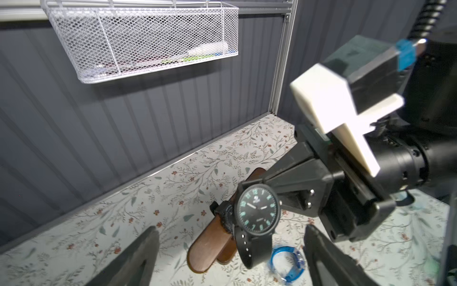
I need to move sideways to line up with the watch at (257,212), and the move is 1 inch to the right.
